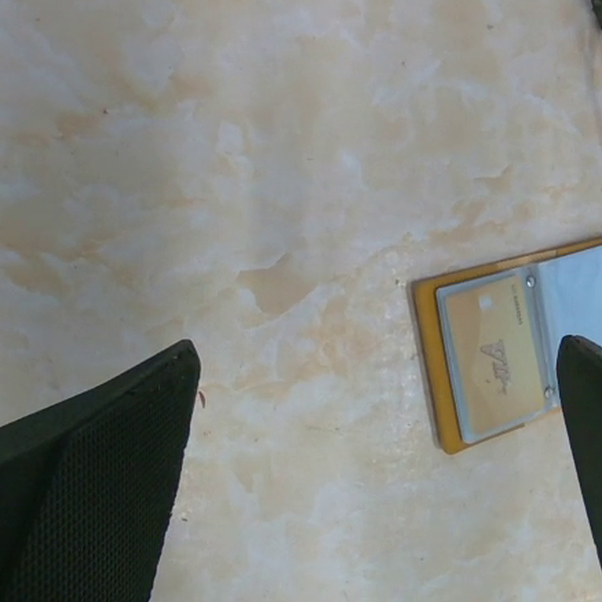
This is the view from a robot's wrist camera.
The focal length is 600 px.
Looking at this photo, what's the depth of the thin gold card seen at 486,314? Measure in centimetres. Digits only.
35.2

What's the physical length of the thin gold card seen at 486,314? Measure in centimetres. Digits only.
8.9

